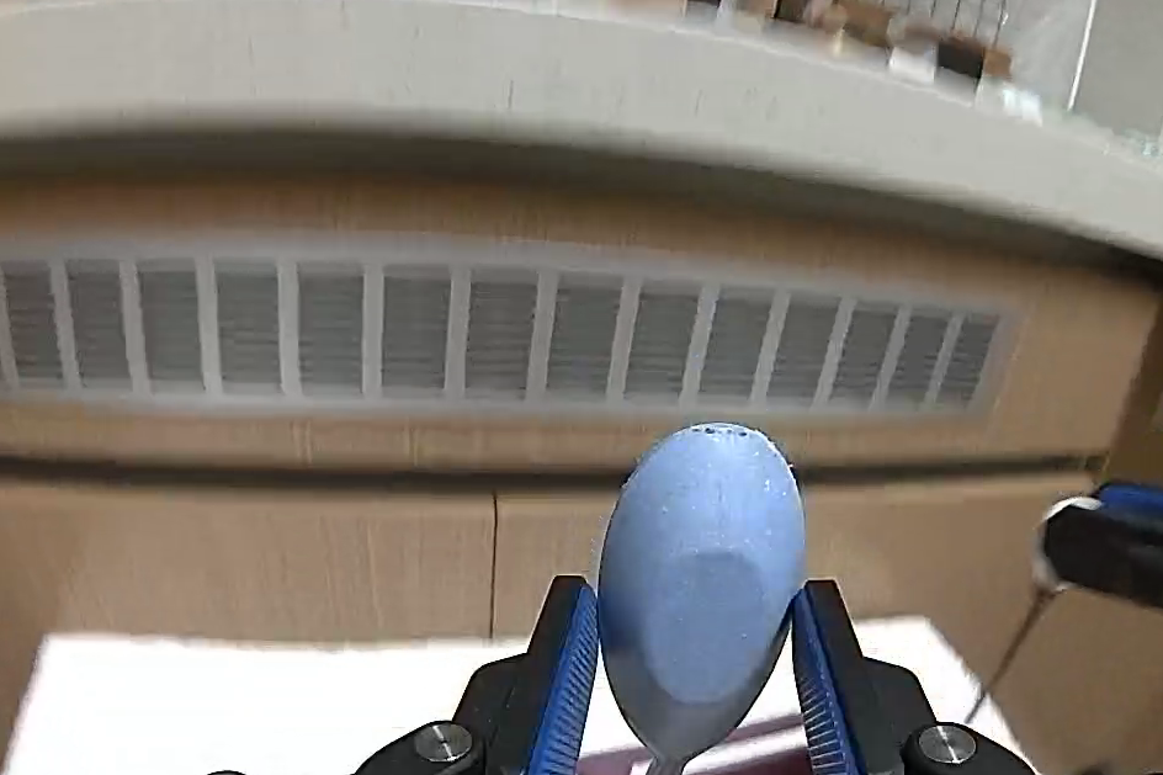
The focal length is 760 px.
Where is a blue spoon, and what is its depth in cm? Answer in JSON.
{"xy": [699, 598], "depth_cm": 11.6}
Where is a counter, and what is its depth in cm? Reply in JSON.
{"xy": [442, 57], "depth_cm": 24.2}
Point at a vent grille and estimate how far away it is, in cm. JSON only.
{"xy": [467, 341], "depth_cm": 32.0}
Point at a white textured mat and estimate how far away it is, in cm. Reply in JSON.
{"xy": [110, 747], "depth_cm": 25.9}
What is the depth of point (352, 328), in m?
0.300
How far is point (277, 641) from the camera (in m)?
0.356
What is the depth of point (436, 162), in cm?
28.2
